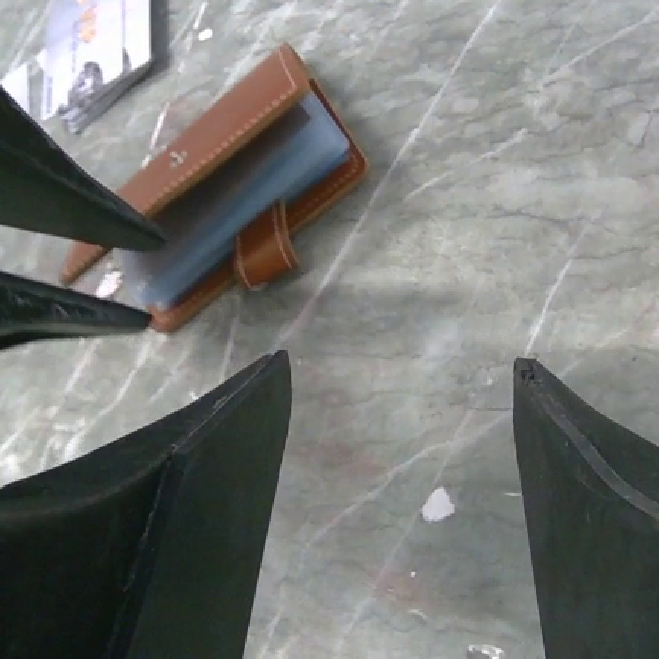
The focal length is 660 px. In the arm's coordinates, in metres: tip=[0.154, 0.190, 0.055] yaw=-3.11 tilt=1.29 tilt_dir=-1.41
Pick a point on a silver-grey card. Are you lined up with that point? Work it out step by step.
Silver-grey card: pixel (93, 35)
Where the gripper would land if lowered vertically: (478, 415)
Offset right in the picture ≈ -0.196 m
Offset up in the picture ≈ 0.207 m
Picture right, in the arm's axes = (cos(yaw), sin(yaw)) = (cos(-3.11), sin(-3.11)) = (-1.000, -0.032)
Picture up, in the arm's axes = (-sin(yaw), cos(yaw)) = (0.032, -1.000)
Move = offset right × picture right + offset up × picture up = -0.196 × (-1.000, -0.032) + 0.207 × (0.032, -1.000) = (0.203, -0.201) m
Target = tip + move = (0.154, 0.190) + (0.203, -0.201) = (0.357, -0.011) m
Distance to move = √(0.203² + (-0.201)²) = 0.286 m
Lined up (within 0.02 m)? 0.286 ≥ 0.02, so no
